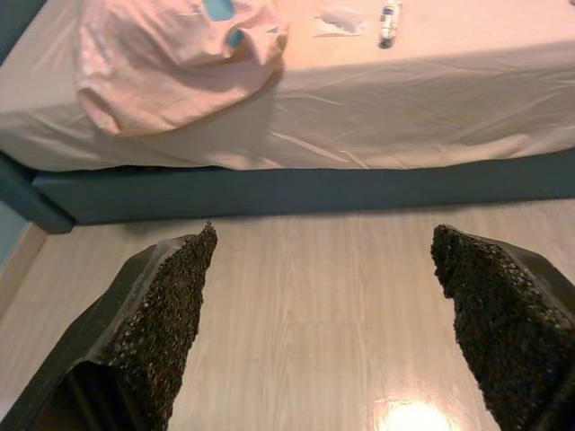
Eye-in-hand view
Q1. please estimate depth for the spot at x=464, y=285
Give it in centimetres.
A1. 9.2 cm

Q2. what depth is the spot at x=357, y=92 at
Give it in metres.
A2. 0.681 m

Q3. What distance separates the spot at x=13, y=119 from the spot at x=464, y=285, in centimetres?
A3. 98.8 cm

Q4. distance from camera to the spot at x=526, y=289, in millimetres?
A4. 69 mm

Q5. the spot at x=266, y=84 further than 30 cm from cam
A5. yes

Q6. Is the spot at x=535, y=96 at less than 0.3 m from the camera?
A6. no

